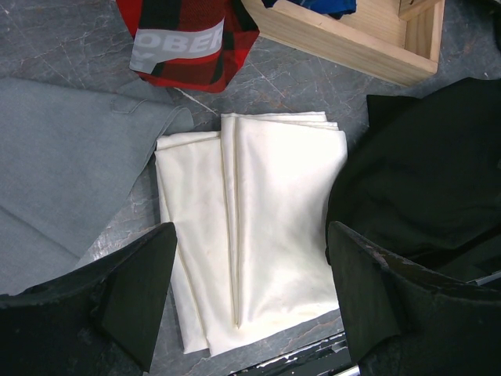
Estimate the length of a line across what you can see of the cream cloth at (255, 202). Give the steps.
Physical size: about 24.4 cm
Endpoints: (248, 117), (266, 336)
Size in the image = sqrt((266 - 248)^2 + (336 - 117)^2) = 220 px
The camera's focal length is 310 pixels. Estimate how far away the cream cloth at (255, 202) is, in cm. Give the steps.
Distance = focal length * physical size / size in the image = 310 * 24.4 / 220 = 34.4 cm
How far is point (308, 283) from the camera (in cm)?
35.8
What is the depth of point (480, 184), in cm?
39.6
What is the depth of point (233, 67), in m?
0.31
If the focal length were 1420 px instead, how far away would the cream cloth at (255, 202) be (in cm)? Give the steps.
Distance = focal length * physical size / size in the image = 1420 * 24.4 / 220 = 157.5 cm
